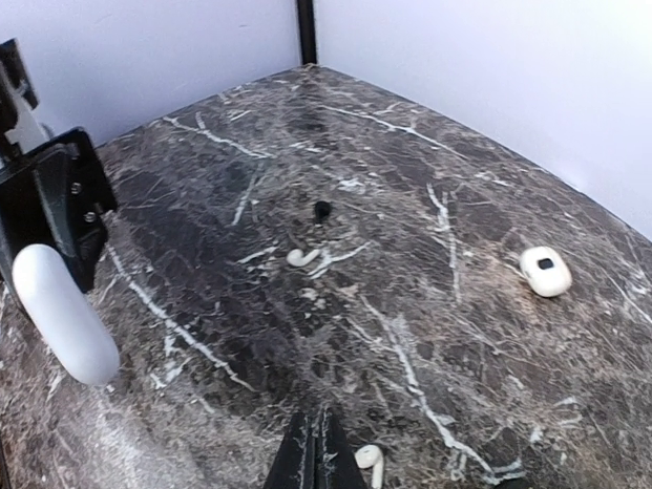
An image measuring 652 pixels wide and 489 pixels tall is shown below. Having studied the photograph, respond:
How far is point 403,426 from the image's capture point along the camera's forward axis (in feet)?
0.754

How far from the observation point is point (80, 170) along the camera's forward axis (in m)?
0.174

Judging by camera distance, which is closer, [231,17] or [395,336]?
[395,336]

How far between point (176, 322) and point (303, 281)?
0.121m

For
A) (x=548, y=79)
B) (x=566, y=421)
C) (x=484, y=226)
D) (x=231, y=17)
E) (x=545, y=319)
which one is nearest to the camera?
(x=566, y=421)

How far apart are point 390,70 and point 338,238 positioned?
1.406 ft

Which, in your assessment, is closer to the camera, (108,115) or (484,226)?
(484,226)

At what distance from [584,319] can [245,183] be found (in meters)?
0.402

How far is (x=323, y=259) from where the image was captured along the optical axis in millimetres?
341

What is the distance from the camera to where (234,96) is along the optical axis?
24.64 inches

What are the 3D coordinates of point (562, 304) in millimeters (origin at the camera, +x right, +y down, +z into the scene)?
(225, 57, 289)

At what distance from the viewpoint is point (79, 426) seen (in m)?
0.222

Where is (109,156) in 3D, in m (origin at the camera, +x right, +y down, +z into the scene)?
(-0.354, -0.145, 0.506)

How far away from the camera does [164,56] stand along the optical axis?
569 millimetres

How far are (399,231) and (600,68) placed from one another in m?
0.341

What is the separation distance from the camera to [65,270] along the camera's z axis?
0.389 feet

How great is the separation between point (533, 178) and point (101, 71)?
714 millimetres

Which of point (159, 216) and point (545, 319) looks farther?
point (159, 216)

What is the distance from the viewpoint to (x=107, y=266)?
0.343 meters

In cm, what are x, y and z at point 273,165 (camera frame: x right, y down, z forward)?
(-6.7, -10.2, 45.2)

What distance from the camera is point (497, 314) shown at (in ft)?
0.948

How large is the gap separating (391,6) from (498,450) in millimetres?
649

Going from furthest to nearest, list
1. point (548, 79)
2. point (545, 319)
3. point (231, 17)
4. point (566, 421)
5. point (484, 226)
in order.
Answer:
1. point (231, 17)
2. point (548, 79)
3. point (484, 226)
4. point (545, 319)
5. point (566, 421)
